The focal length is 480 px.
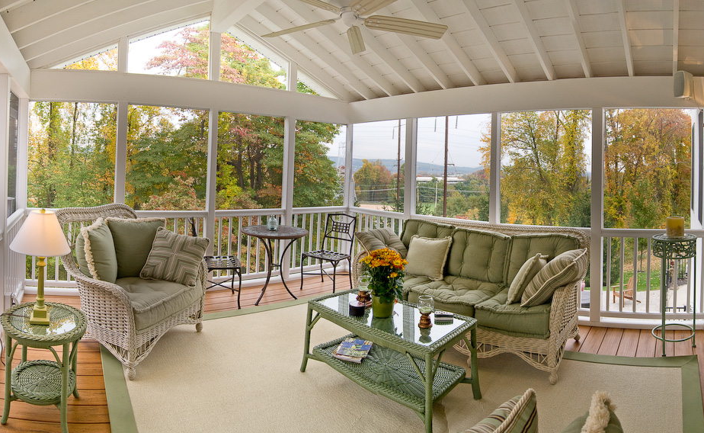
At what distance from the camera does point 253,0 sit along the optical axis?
4.50 meters

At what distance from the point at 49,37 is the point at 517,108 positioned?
182 inches

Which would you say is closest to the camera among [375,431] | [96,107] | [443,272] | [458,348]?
[375,431]

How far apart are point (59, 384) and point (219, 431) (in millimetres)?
1002

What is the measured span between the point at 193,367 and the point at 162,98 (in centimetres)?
310

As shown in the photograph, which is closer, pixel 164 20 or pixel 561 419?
pixel 561 419

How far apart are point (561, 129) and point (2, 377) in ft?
16.9

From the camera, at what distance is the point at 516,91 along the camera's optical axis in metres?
5.01

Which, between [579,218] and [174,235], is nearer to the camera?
[174,235]

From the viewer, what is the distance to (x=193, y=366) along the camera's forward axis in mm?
3461

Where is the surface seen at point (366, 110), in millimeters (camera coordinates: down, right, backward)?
(-1424, 199, -6427)

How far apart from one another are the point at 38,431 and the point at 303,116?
4.51 metres

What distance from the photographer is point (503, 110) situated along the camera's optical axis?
16.8 feet

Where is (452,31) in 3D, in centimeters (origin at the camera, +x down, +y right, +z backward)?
(-178, 97, -464)

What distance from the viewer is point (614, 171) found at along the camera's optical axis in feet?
15.3

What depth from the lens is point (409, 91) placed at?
6046 mm

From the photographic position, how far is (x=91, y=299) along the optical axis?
11.3ft

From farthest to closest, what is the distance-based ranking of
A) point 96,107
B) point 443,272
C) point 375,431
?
point 96,107
point 443,272
point 375,431

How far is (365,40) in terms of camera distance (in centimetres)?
508

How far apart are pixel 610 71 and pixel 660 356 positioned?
261 centimetres

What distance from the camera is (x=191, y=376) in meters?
3.29

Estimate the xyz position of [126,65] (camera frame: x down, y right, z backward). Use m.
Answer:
(-1.62, -2.42, -5.16)

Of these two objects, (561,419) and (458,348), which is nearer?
(561,419)
